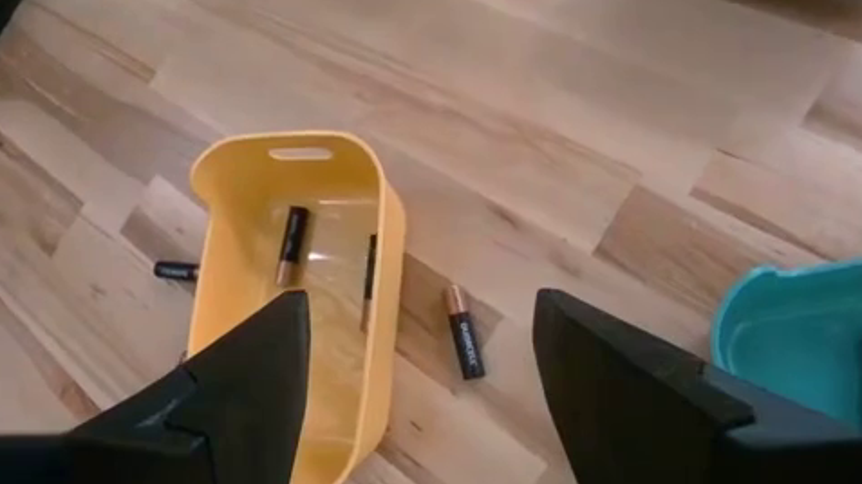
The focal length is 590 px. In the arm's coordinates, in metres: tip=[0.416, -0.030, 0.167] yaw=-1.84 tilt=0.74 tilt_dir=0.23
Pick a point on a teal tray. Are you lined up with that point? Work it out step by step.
Teal tray: at (833, 342)
Going straight down, the gripper lands at: (557, 354)
Gap right in the picture ≈ 0.102 m
Gap up in the picture ≈ 0.002 m
Picture right, in the arm's axes = (cos(yaw), sin(yaw)) = (cos(-1.84), sin(-1.84)) = (-0.266, -0.964)
Picture up, in the arm's axes = (-sin(yaw), cos(yaw)) = (0.964, -0.266)
Move = gap right × picture right + gap up × picture up = 0.102 × (-0.266, -0.964) + 0.002 × (0.964, -0.266) = (-0.025, -0.099) m
New position = tip + move = (0.416, -0.030) + (-0.025, -0.099) = (0.391, -0.129) m
Length of the move = √((-0.025)² + (-0.099)²) = 0.102 m
Lined up (within 0.02 m)? 0.102 ≥ 0.02, so no
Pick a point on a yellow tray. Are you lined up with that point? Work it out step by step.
Yellow tray: at (338, 362)
Going straight down, the gripper lands at: (557, 354)
Gap right in the picture ≈ -0.106 m
Gap up in the picture ≈ -0.002 m
Picture right, in the arm's axes = (cos(yaw), sin(yaw)) = (cos(-1.84), sin(-1.84)) = (-0.266, -0.964)
Picture up, in the arm's axes = (-sin(yaw), cos(yaw)) = (0.964, -0.266)
Move = gap right × picture right + gap up × picture up = -0.106 × (-0.266, -0.964) + (-0.002) × (0.964, -0.266) = (0.026, 0.103) m
New position = tip + move = (0.416, -0.030) + (0.026, 0.103) = (0.442, 0.073) m
Length of the move = √(0.026² + 0.103²) = 0.106 m
Lined up (within 0.02 m)? 0.106 ≥ 0.02, so no
